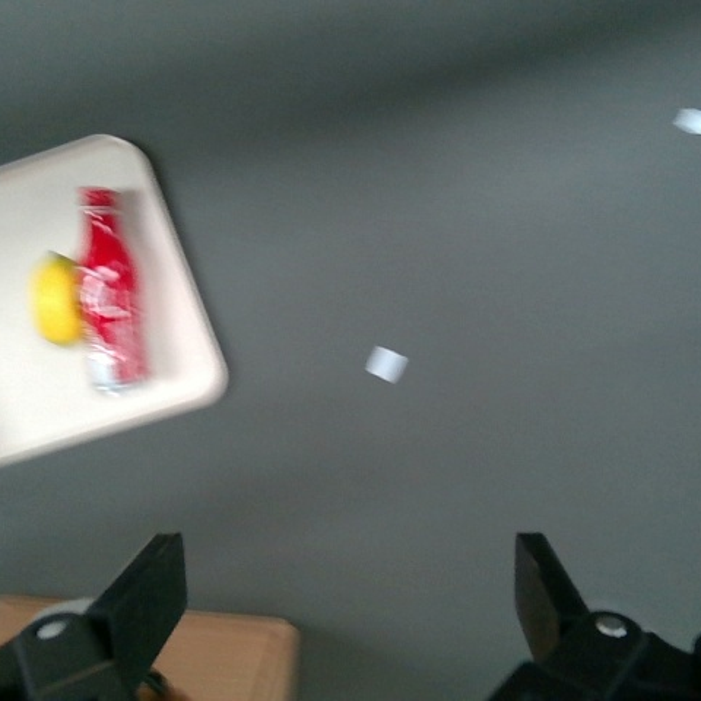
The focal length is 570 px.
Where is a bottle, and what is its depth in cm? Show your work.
Position in the image: (111, 310)
Edge pixels: (97, 188), (119, 391)
Apparent size = sqrt((119 - 97)^2 + (391 - 188)^2) = 204 px
True size ≈ 19.6 cm
Distance from the camera = focal length * true size / apparent size = 570 * 19.6 / 204 = 54.8 cm
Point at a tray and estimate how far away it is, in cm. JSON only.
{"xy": [16, 397], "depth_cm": 57.4}
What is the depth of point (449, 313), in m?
0.56
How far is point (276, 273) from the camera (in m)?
0.56
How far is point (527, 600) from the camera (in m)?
0.12
